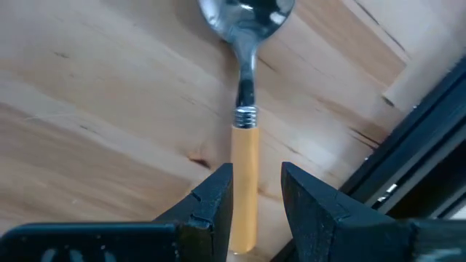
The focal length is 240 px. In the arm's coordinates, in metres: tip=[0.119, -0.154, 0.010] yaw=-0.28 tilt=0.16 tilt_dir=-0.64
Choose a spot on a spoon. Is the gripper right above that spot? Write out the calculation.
Spoon: at (245, 146)
Spot straight below the gripper: (250, 154)
Error right in the image ≈ -0.003 m
Error up in the image ≈ 0.005 m
Image right, in the arm's axes = (cos(yaw), sin(yaw)) = (cos(-0.28), sin(-0.28)) = (0.961, -0.276)
Image up, in the arm's axes = (-sin(yaw), cos(yaw)) = (0.276, 0.961)
Move = error right × image right + error up × image up = -0.003 × (0.961, -0.276) + 0.005 × (0.276, 0.961) = (-0.002, 0.006) m
New position = tip + move = (0.119, -0.154) + (-0.002, 0.006) = (0.117, -0.148) m
Length of the move = √((-0.002)² + 0.006²) = 0.006 m
Lined up (within 0.02 m)? 0.006 < 0.02, so yes
